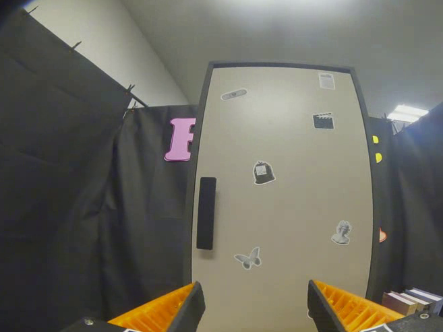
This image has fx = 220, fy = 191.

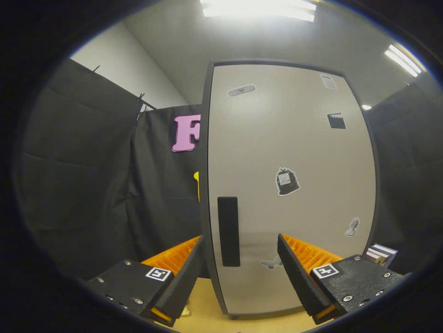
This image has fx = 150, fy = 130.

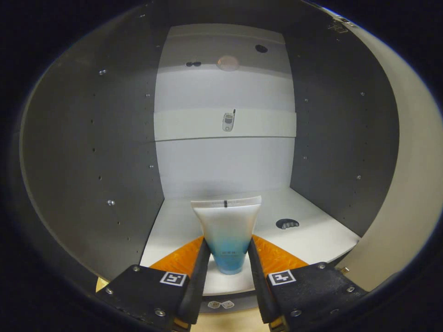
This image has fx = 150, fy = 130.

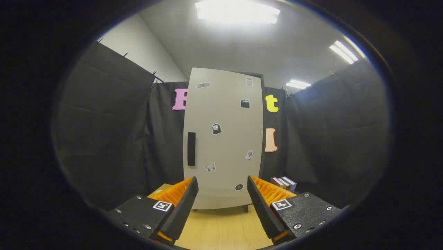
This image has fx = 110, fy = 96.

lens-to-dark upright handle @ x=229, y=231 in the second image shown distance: 22 centimeters
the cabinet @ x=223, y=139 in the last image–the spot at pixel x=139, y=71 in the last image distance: 126 centimeters
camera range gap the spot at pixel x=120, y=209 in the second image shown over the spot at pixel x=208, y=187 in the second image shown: 50 centimeters
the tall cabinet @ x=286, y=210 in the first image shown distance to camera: 37 centimeters
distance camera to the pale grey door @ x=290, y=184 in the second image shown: 22 centimeters
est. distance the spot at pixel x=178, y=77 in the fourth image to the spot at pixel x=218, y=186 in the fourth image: 266 centimeters
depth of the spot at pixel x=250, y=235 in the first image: 36 centimeters
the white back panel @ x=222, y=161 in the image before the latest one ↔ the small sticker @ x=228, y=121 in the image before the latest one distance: 11 centimeters
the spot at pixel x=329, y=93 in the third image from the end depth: 23 centimeters
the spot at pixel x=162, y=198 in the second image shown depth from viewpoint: 88 centimeters
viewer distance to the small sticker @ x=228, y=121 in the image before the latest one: 32 centimeters
